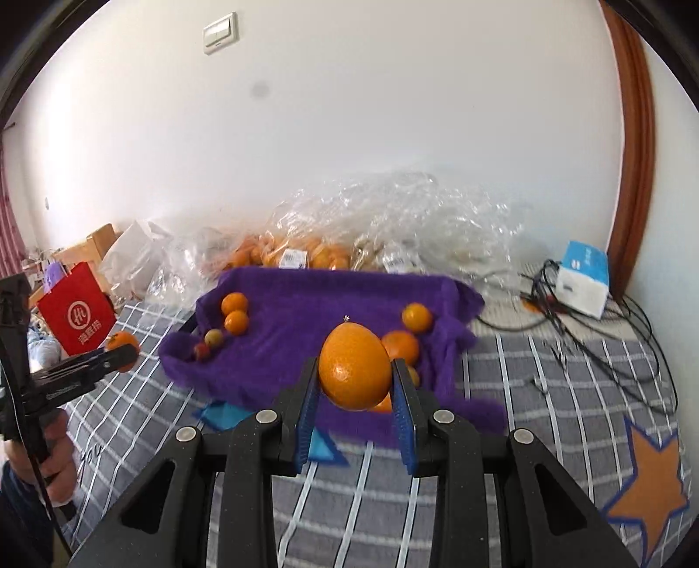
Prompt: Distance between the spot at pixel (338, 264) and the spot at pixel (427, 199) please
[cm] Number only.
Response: 17.6

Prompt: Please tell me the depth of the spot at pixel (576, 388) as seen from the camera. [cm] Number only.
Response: 20.6

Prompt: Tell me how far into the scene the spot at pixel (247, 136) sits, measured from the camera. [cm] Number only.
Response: 44.5

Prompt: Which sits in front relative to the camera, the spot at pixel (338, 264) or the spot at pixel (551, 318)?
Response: spot at pixel (551, 318)

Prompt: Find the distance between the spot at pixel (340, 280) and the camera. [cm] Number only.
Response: 37.4

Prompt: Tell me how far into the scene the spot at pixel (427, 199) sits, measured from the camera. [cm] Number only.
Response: 39.3

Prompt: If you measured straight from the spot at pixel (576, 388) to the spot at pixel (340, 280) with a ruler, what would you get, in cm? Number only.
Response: 33.3

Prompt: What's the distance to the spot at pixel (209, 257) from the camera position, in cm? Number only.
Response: 43.0

